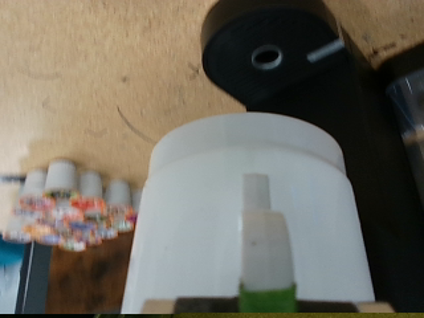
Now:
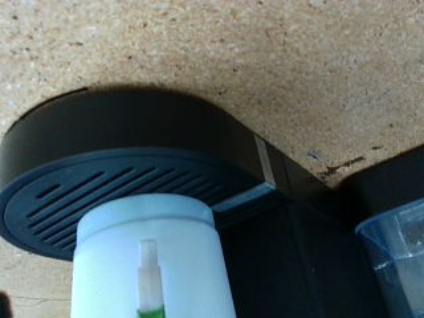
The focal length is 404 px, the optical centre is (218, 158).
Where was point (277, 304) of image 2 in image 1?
[339, 107]
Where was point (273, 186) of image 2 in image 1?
[343, 43]
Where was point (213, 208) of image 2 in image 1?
[308, 58]
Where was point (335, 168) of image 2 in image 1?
[378, 52]
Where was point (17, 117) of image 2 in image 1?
out of view
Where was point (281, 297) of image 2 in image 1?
[342, 103]
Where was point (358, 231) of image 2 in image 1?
[388, 93]
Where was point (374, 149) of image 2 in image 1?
[402, 38]
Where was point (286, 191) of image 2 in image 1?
[349, 50]
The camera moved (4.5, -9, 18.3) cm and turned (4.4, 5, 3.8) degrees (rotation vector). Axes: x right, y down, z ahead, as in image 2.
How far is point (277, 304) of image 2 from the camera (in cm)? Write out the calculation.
Match in image 1: (339, 107)
Lens distortion: small
Corrected for the turn = (339, 107) rotated by (-4.4, -5, -3.8) degrees = (298, 133)
Disparity in y = 133 − 304 = -171 px
Pixels from centre = 133 − 158 = -25 px
Depth = (focal length × move down − pixels from centre × move ahead) ÷ disparity = (404 × (-9) − (-25) × 18.3) ÷ (-171) = (-3636 − (-457.5)) ÷ (-171) = -3178.5 ÷ (-171) = 18.6 cm
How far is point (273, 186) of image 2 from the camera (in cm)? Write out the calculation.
Match in image 1: (343, 43)
Lens distortion: small
Corrected for the turn = (343, 43) rotated by (-4.4, -5, -3.8) degrees = (297, 71)
Disparity in y = 71 − 186 = -115 px
Pixels from centre = 71 − 158 = -87 px
Depth = (focal length × move down − pixels from centre × move ahead) ÷ disparity = (404 × (-9) − (-87) × 18.3) ÷ (-115) = (-3636 − (-1592.1)) ÷ (-115) = -2043.9 ÷ (-115) = 17.8 cm
